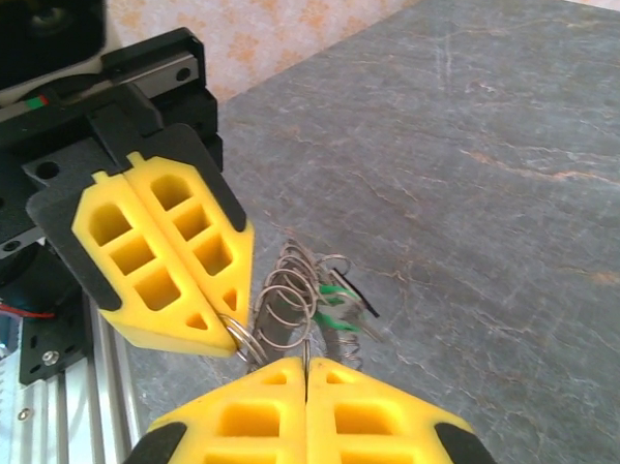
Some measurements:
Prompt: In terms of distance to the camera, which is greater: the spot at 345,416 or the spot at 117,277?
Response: The spot at 117,277

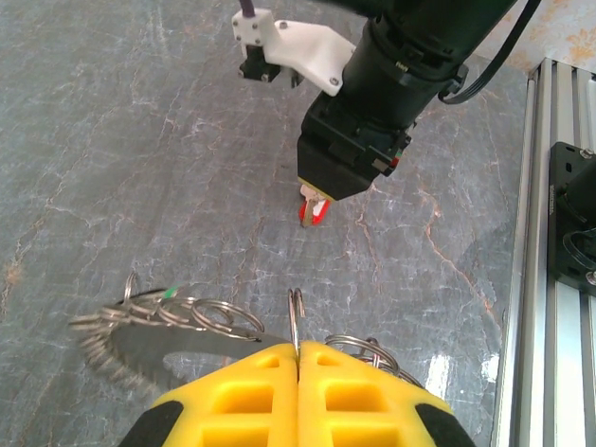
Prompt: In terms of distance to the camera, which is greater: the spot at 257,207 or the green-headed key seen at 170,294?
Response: The spot at 257,207

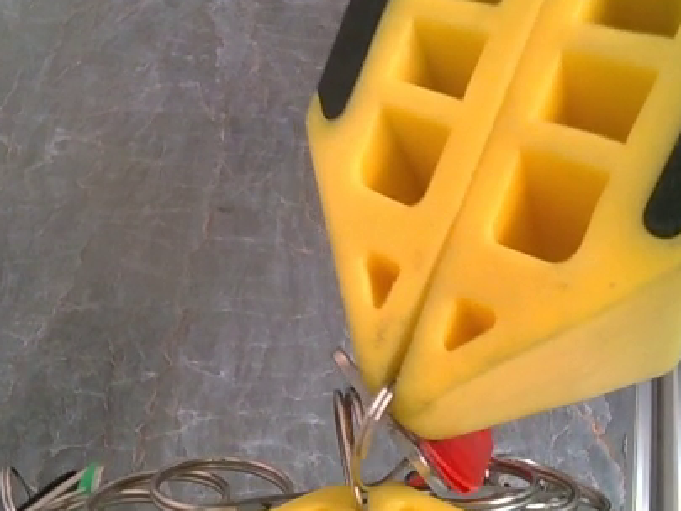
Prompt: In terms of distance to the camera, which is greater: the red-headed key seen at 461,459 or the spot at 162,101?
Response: The spot at 162,101

